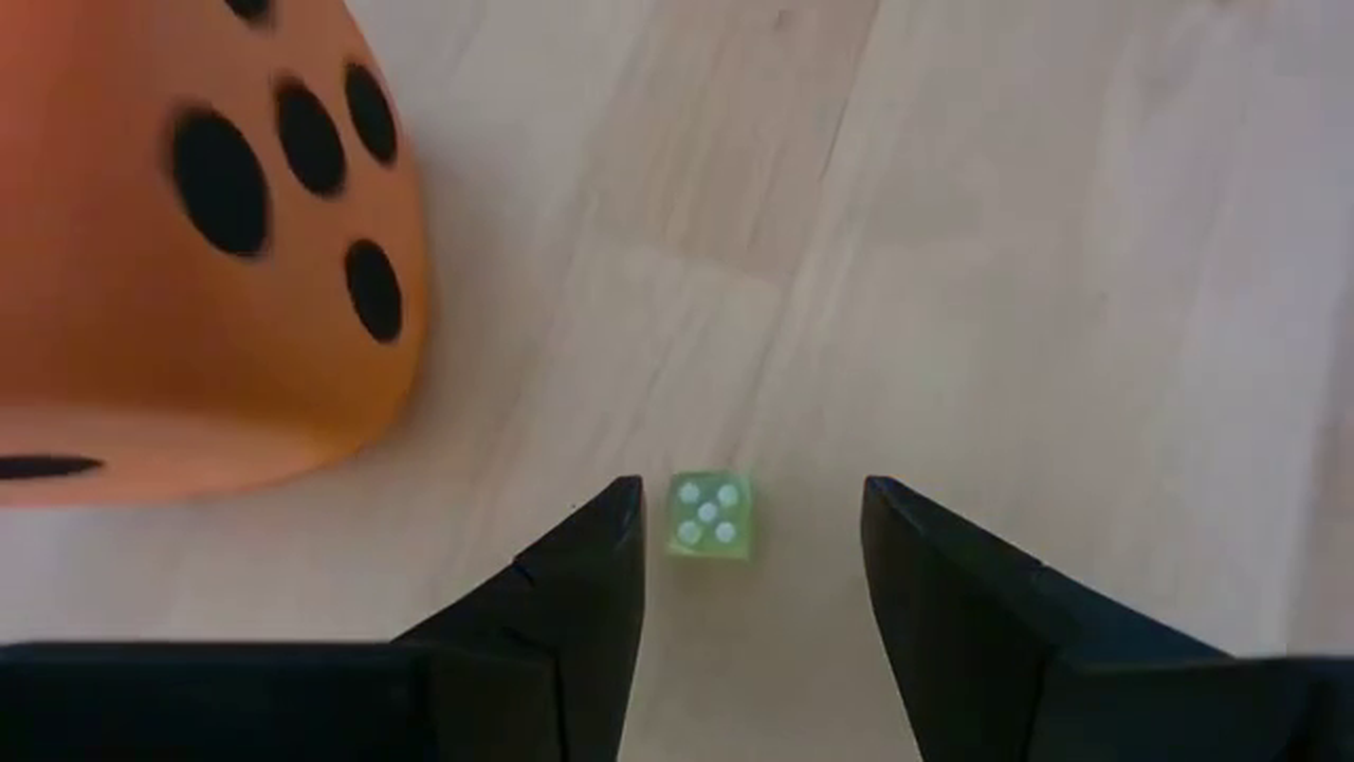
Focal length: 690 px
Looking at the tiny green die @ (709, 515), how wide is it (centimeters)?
1.5cm.
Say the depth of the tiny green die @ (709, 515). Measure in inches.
5.0in.
